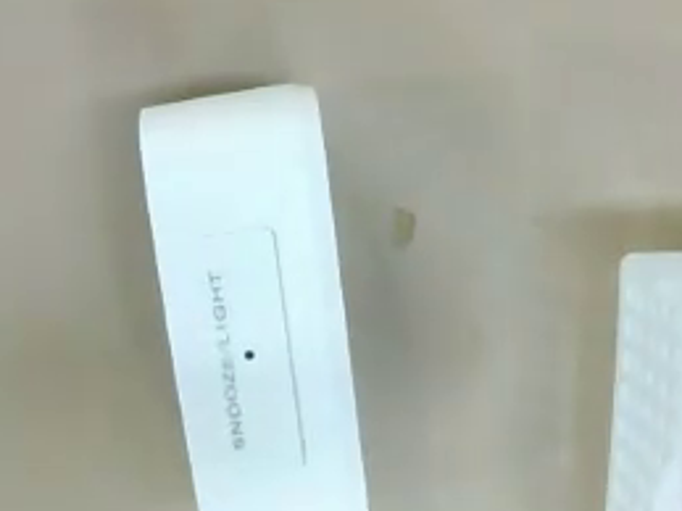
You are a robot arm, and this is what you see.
Distance, the spot at (367, 85) to the spot at (306, 475)? Give it in inches. Tell me briefly. Approximately 5.2 inches.
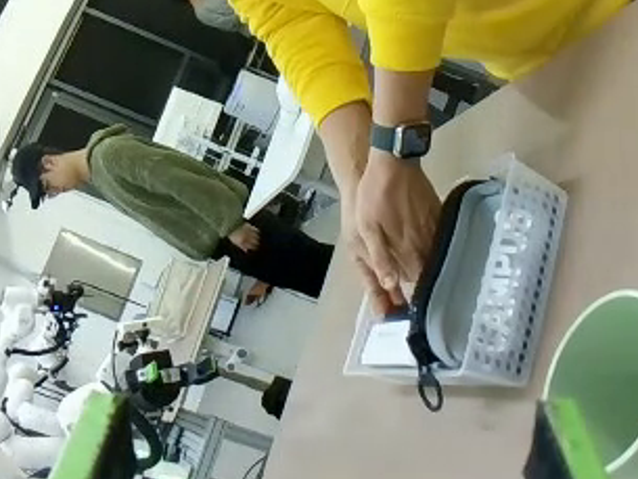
Distance, the spot at (452, 272) to the spot at (126, 78)? Give it in inches. Tell me briefly. Approximately 213.0 inches.
